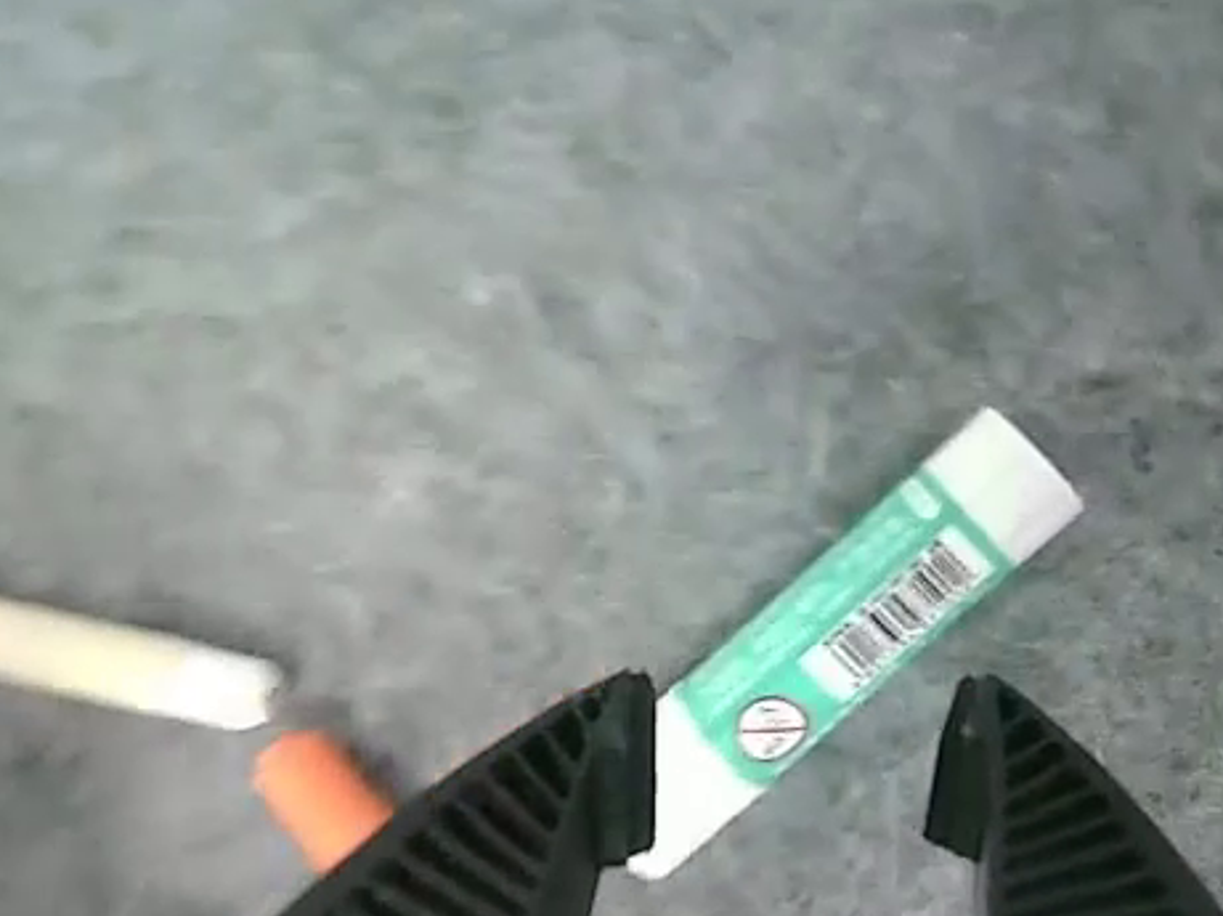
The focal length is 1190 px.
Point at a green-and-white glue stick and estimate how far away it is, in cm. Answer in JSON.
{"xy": [982, 505], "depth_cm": 16.6}
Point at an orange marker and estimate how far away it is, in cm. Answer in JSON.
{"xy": [311, 781], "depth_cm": 18.8}
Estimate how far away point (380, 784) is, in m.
0.196
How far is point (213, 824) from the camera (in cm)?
20.1
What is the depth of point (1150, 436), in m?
0.179
